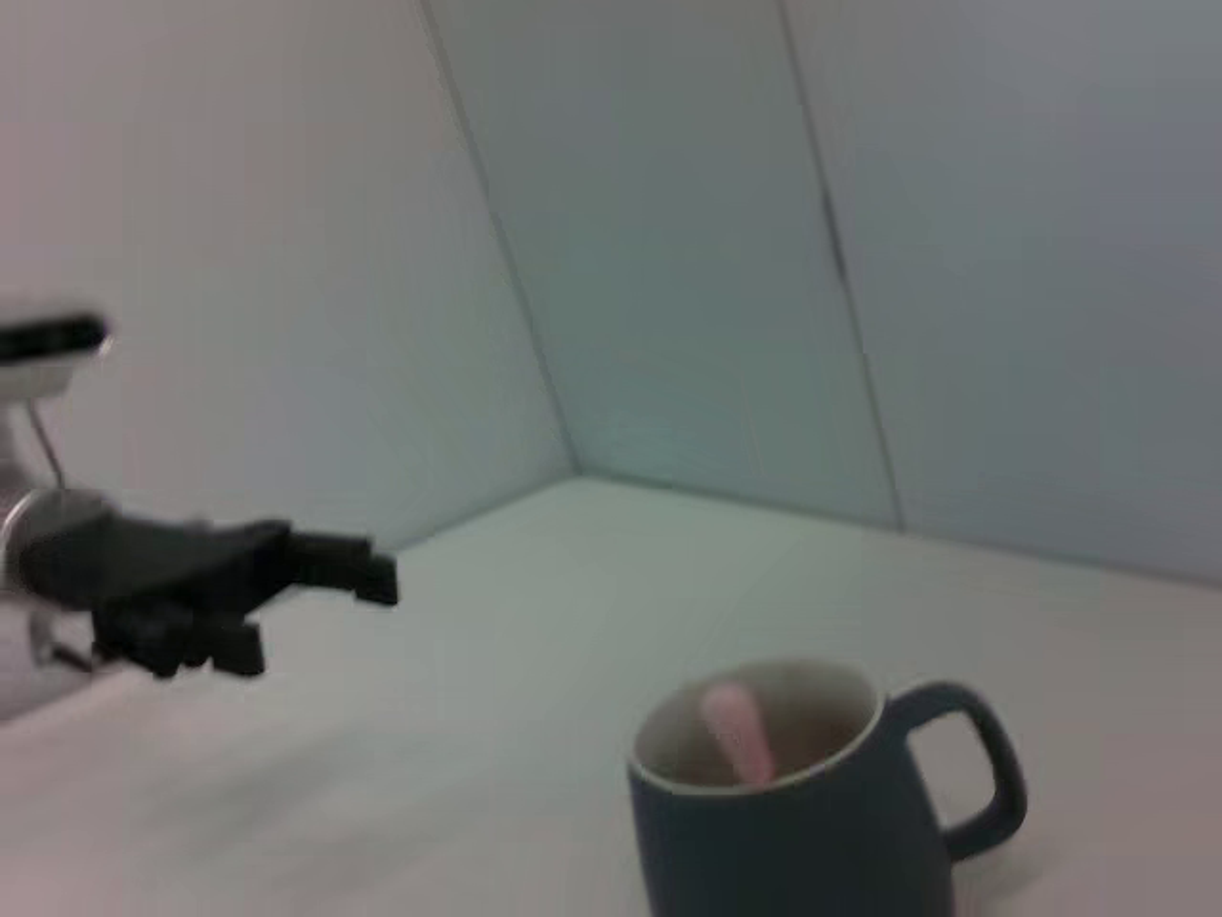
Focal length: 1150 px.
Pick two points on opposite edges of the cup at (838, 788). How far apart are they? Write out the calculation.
Real size ≈ 12.6 cm
Edges: (629, 788), (1026, 788)
Apparent size = 1026 − 629 = 397 px
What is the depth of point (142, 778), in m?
0.652
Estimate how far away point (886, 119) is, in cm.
58.8
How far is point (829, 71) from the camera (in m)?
0.610
